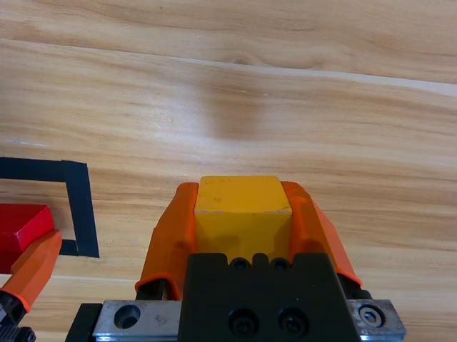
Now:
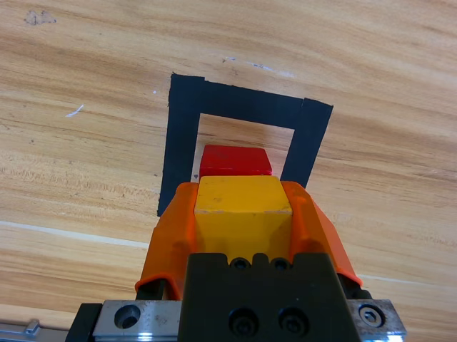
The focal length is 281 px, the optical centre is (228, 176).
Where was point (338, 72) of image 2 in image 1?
[78, 140]
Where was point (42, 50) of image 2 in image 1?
out of view
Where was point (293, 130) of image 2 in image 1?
[64, 183]
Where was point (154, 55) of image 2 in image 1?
out of view
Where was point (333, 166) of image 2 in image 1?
[108, 205]
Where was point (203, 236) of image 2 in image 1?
moved
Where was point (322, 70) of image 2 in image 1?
[66, 140]
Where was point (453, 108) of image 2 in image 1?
[181, 156]
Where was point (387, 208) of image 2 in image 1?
hidden
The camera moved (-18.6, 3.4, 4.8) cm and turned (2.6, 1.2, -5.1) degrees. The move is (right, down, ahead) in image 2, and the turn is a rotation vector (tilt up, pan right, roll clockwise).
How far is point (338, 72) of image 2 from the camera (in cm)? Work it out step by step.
Match in image 1: (78, 140)
Lens distortion: small
Without the rotation = (78, 140) rotated by (-2.6, -1.2, 5.1) degrees = (75, 139)
Disparity in x = 75 - 338 = -263 px
Pixels from centre = 75 - 228 = -153 px
Depth = (focal length * move right - pixels from centre * move ahead) / disparity = (281 * (-18.6) - (-153) * 4.8) / (-263) = (-5226.6 - (-734.4)) / (-263) = -4492.2 / (-263) = 17.1 cm
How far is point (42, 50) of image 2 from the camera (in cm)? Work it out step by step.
Match in image 1: out of view, so can't triangulate
Estimated depth ~ 16.3 cm
